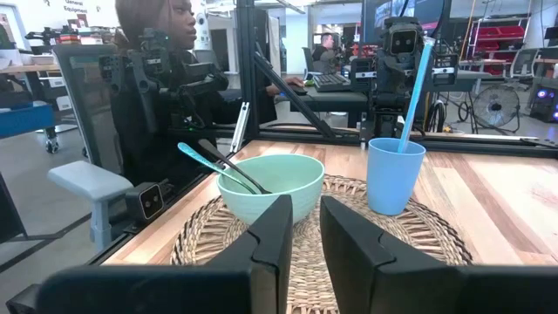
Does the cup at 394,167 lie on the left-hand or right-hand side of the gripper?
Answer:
Right.
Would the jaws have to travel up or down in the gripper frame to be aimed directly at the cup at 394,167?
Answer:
Down.
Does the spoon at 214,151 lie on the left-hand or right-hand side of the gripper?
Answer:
Left.
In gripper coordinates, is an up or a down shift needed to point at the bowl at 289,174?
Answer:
Down.
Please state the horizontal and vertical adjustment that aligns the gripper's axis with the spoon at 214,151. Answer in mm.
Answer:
121 mm left, then 95 mm down.
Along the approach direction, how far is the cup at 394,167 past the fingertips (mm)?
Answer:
~265 mm.
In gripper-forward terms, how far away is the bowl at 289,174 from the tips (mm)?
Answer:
~321 mm.
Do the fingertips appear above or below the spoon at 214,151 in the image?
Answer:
Below.
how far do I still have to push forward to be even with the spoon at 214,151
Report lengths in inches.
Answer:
~13.2 in.
